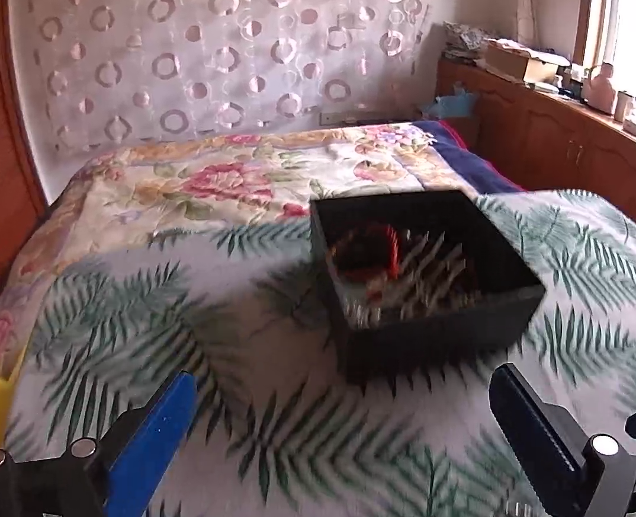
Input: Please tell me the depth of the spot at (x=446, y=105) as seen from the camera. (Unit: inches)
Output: The depth is 66.4 in.
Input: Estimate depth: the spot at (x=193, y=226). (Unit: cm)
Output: Its depth is about 85.5 cm.
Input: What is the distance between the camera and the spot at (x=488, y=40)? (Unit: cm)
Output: 152.4 cm or so.
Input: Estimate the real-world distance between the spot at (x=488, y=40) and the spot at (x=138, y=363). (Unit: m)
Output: Best guess: 2.061 m.
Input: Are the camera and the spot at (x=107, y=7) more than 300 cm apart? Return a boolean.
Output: False
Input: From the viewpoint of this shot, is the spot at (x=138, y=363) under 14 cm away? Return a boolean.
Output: False
